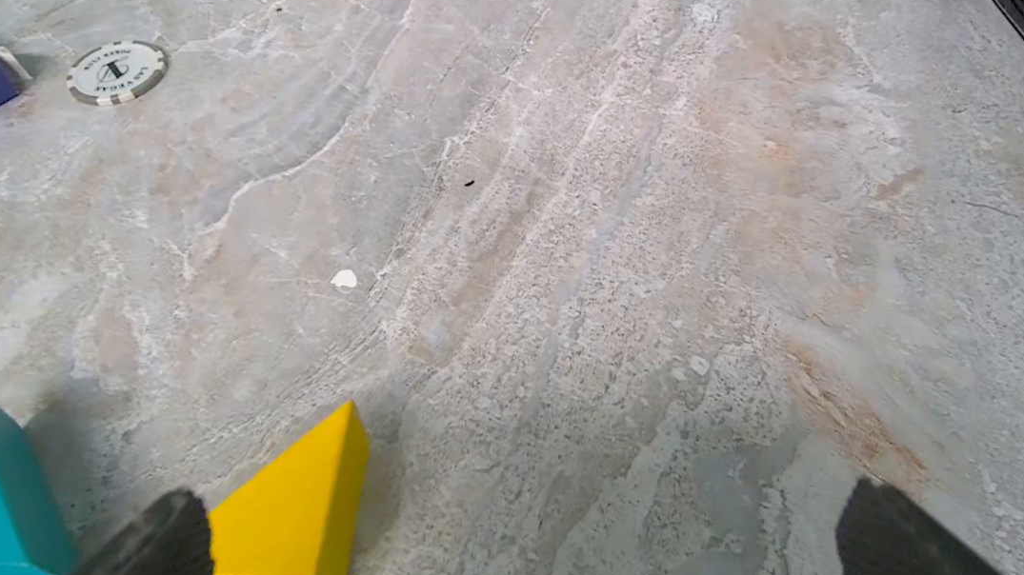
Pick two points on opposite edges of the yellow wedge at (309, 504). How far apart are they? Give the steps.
Real size ≈ 3.1 cm
Opposite edges: (233, 492), (357, 513)
Size in pixels = √((357 − 233)² + (513 − 492)²) = 126 px
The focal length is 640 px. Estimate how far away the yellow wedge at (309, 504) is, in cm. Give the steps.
Distance from the camera = focal length × real size / size in pixels = 640 × 3.1 / 126 = 15.7 cm
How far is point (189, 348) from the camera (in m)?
0.202
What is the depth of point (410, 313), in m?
0.212
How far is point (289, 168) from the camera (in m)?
0.255
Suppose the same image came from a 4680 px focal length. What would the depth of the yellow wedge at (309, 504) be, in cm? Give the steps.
Distance from the camera = focal length × real size / size in pixels = 4680 × 3.1 / 126 = 115.1 cm
